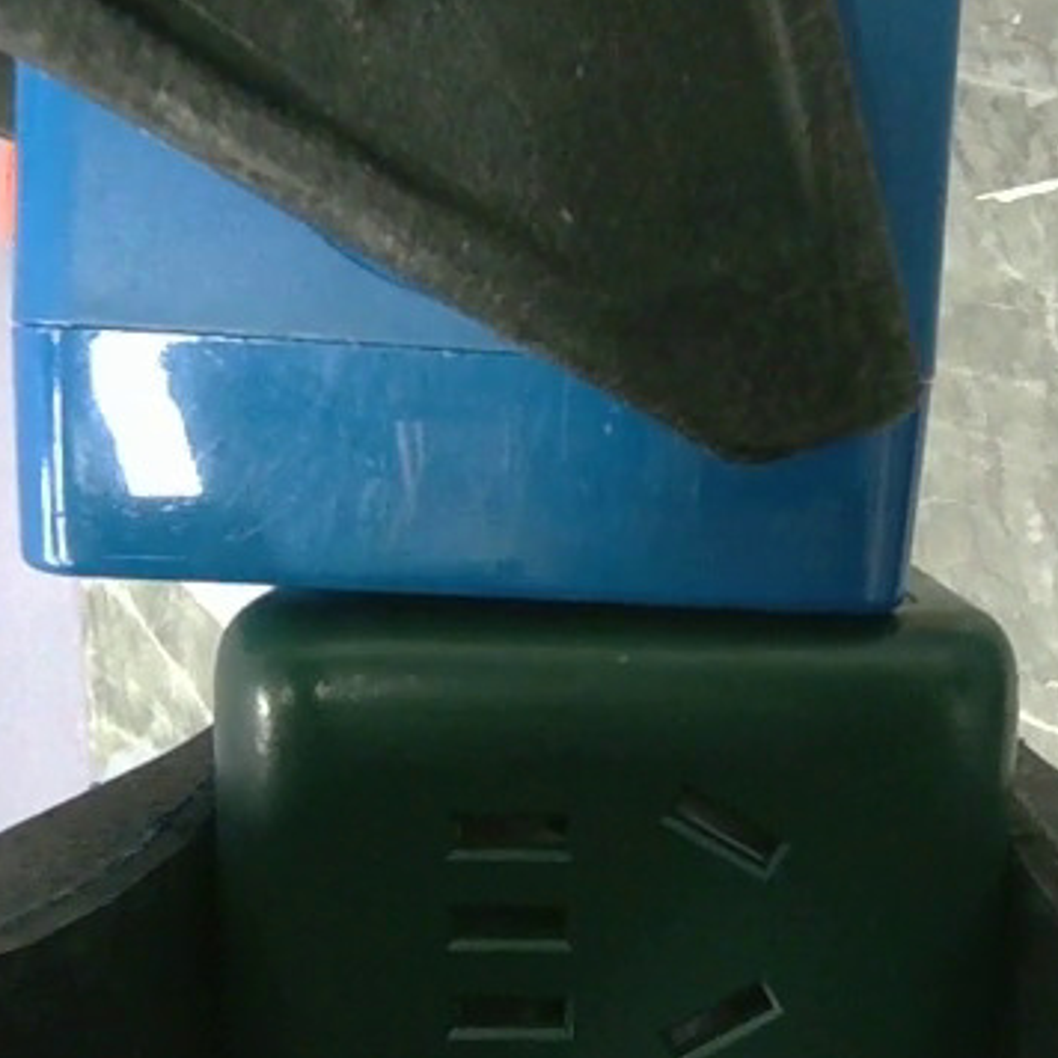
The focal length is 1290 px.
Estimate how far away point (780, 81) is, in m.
0.068
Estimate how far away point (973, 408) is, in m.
0.335
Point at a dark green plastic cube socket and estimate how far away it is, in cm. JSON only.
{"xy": [613, 845], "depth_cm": 8.9}
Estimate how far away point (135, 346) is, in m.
0.085
